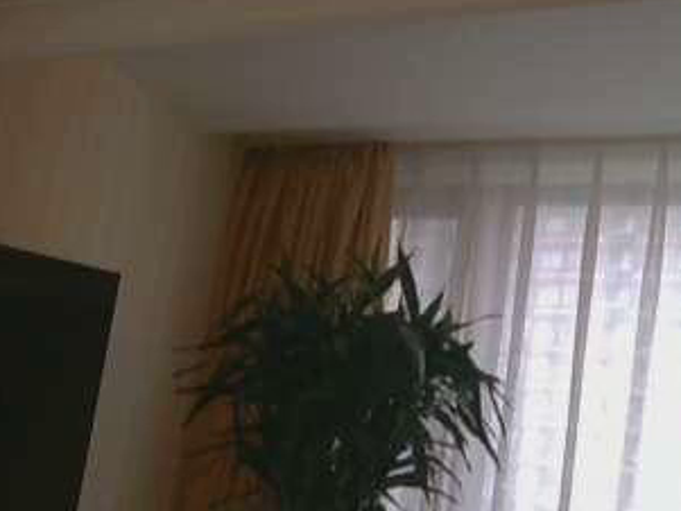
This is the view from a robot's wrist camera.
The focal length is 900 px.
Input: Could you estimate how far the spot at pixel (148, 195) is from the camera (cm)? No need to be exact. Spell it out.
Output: Two hundred fifty-seven centimetres.
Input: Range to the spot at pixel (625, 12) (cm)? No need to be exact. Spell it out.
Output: One hundred eighty-eight centimetres.
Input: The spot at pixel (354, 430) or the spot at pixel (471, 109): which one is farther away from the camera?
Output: The spot at pixel (471, 109).
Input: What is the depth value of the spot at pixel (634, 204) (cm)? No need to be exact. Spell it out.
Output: Two hundred sixty centimetres.
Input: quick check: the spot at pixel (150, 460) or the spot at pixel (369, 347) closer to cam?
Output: The spot at pixel (369, 347).
